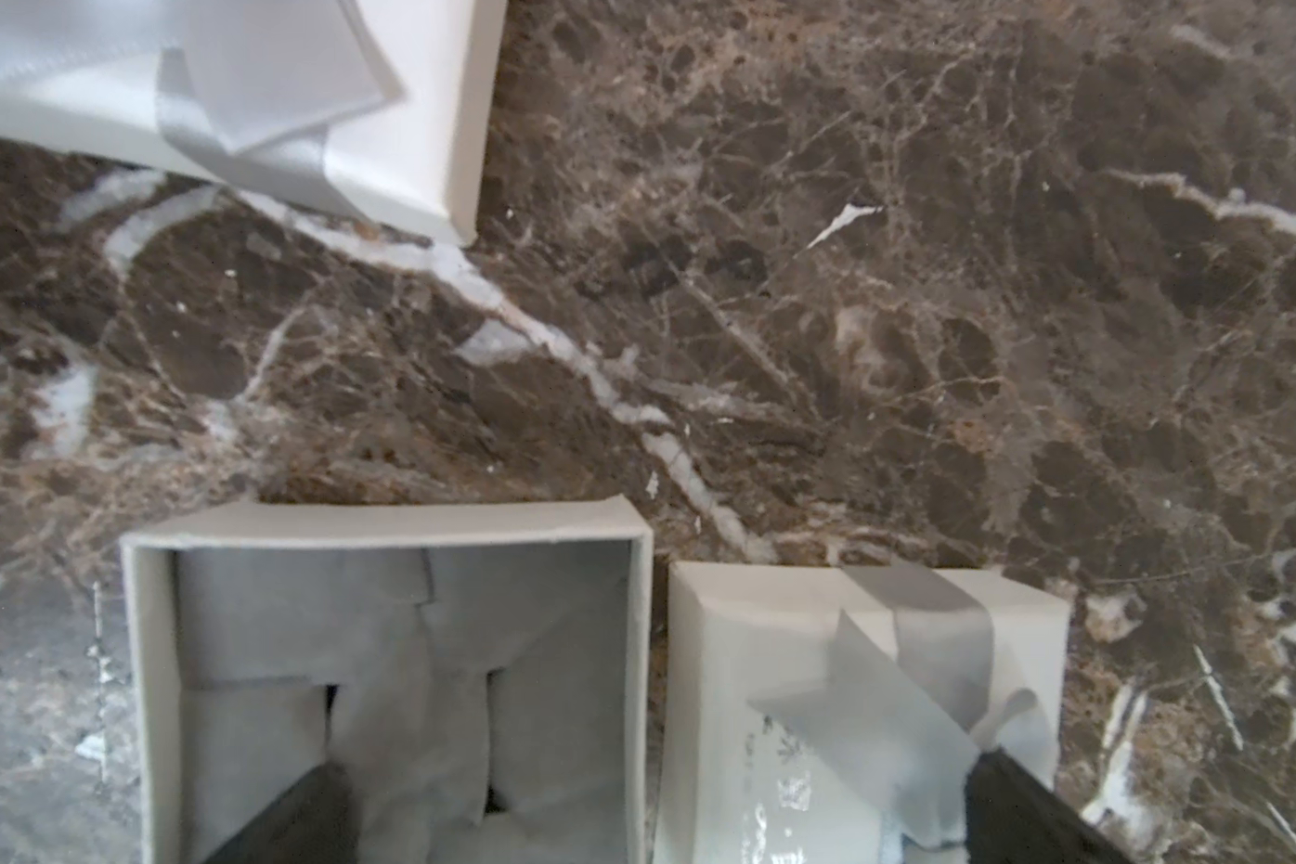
the grey foam insert seen at (278, 613) width: 1.8 centimeters
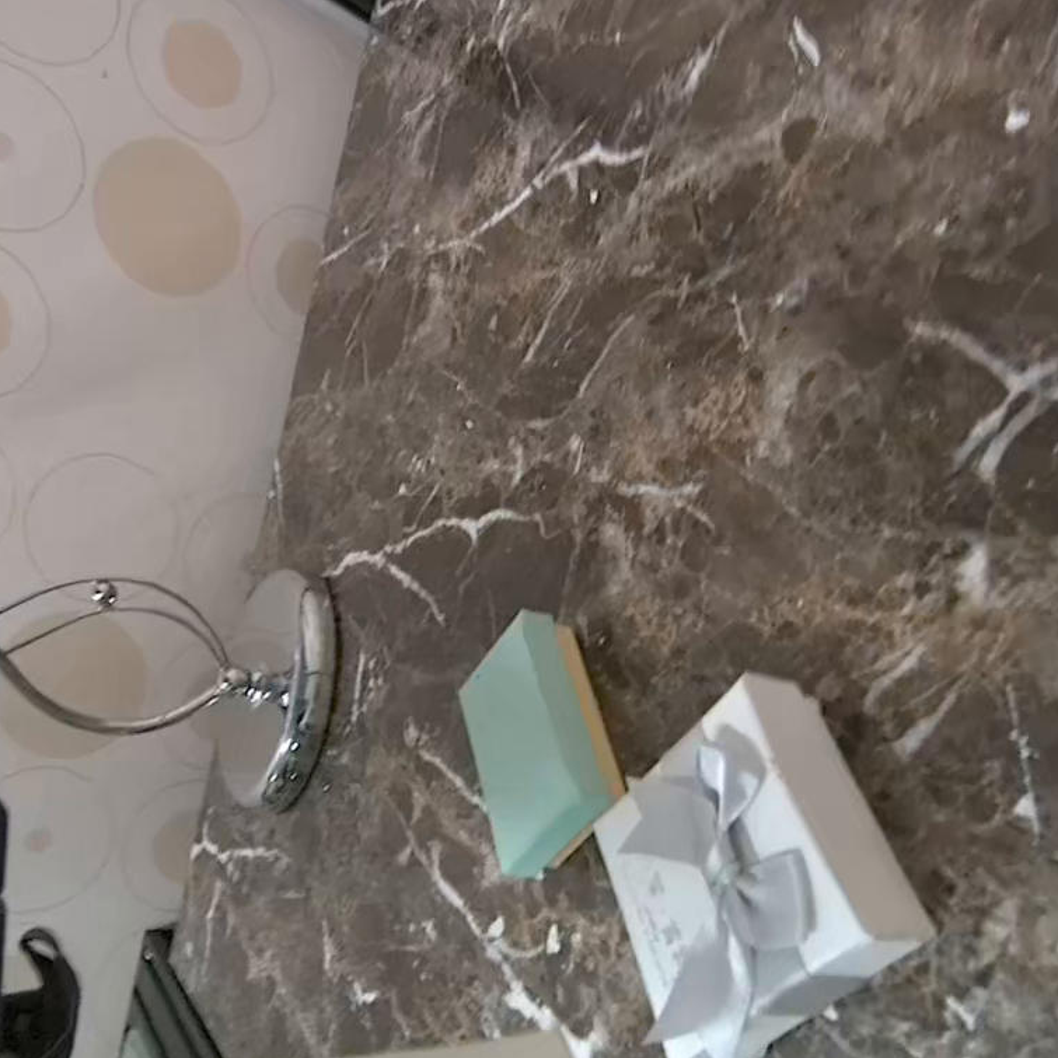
the teal box width: 5.4 centimeters
